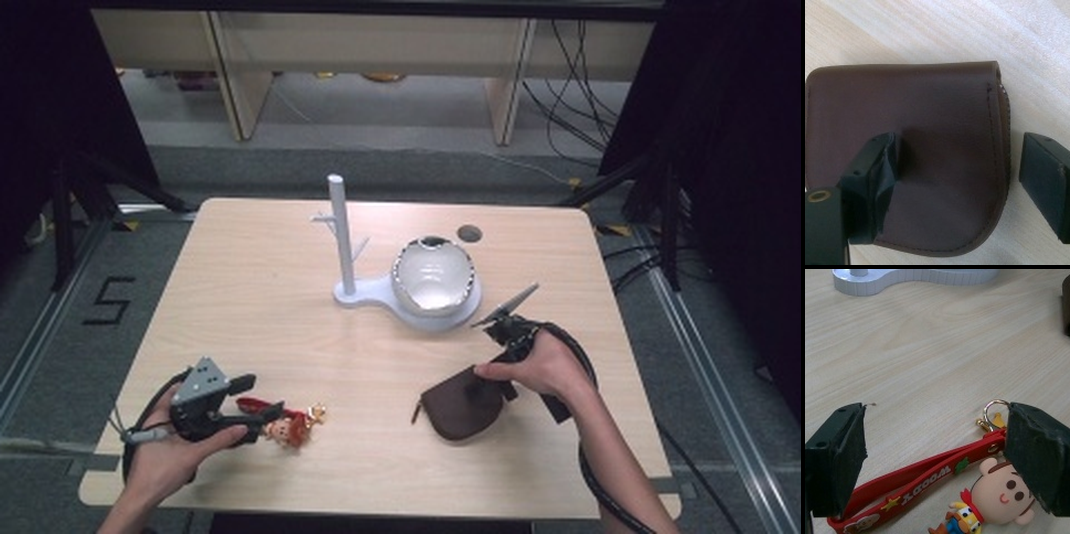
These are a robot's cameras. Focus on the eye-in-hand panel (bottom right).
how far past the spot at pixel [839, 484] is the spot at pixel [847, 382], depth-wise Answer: 10.6 centimeters.
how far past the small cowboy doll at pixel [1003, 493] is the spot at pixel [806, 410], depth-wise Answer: 3.6 centimeters.
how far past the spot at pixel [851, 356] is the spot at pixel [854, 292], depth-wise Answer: 5.7 centimeters.
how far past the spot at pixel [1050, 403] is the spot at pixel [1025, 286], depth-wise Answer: 13.1 centimeters.
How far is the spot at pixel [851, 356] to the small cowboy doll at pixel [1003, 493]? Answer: 15.0 centimeters.
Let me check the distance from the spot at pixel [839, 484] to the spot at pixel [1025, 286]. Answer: 34.6 centimeters.
